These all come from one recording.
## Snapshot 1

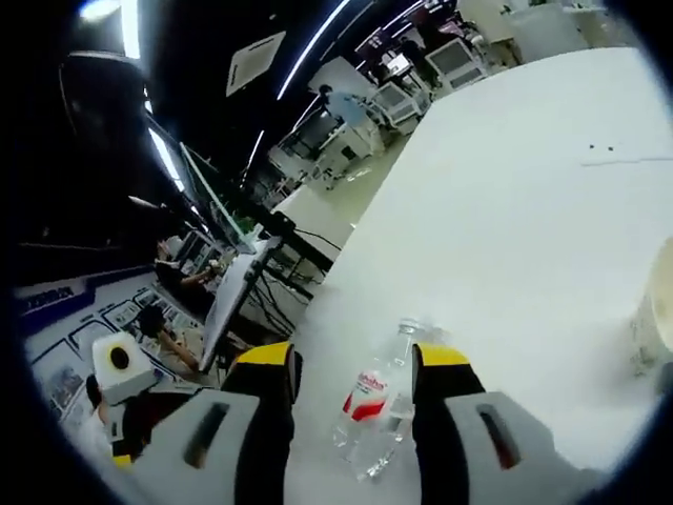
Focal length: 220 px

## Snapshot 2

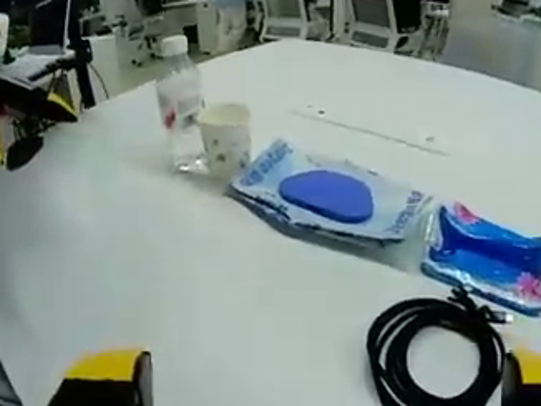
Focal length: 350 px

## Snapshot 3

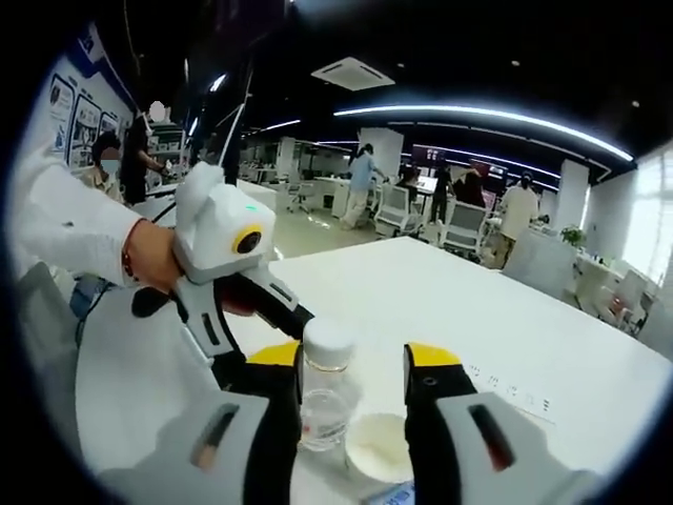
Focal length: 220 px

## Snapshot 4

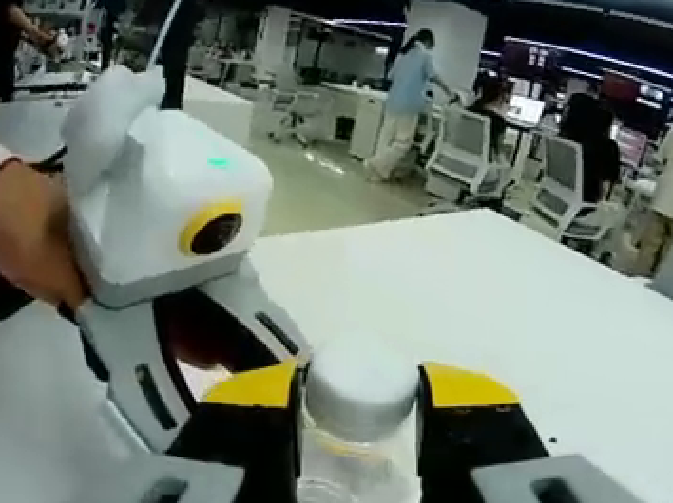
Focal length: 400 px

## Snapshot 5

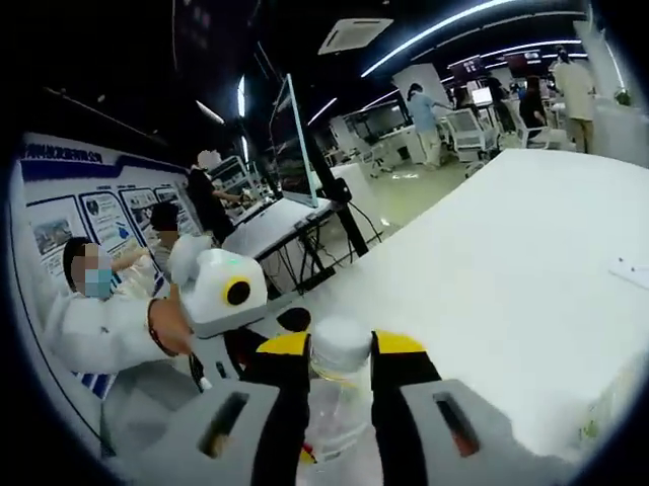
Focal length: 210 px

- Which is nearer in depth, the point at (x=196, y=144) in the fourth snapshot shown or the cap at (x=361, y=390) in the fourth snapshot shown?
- the cap at (x=361, y=390) in the fourth snapshot shown
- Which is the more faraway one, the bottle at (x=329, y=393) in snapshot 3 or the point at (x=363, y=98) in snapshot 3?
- the point at (x=363, y=98) in snapshot 3
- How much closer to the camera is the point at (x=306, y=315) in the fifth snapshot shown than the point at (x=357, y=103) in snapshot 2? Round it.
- 0.29 m
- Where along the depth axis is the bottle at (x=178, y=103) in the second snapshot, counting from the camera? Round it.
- 0.41 m
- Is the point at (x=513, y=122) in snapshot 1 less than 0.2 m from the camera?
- no
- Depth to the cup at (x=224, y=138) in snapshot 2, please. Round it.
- 0.40 m
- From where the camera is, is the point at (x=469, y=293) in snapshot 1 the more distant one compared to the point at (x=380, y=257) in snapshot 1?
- no
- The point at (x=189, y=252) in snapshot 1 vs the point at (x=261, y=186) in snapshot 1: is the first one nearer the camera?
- yes
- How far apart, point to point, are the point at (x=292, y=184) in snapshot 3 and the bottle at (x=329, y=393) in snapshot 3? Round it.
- 5.01 m
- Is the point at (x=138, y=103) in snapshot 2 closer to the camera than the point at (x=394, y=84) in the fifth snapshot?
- yes
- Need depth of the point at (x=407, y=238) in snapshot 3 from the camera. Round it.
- 0.99 m
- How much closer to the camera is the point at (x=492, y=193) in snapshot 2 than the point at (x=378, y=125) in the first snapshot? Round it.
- 2.84 m
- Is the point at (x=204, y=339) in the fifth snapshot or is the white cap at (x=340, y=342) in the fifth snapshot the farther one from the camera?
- the point at (x=204, y=339) in the fifth snapshot
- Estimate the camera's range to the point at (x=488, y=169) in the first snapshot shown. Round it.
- 0.28 m
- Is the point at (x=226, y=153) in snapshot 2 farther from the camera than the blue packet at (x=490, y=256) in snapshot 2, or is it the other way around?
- the point at (x=226, y=153) in snapshot 2
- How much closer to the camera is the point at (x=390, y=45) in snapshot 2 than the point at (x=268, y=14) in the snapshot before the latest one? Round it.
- 2.26 m
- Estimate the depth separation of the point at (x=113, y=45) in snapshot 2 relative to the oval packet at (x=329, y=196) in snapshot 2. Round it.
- 1.51 m
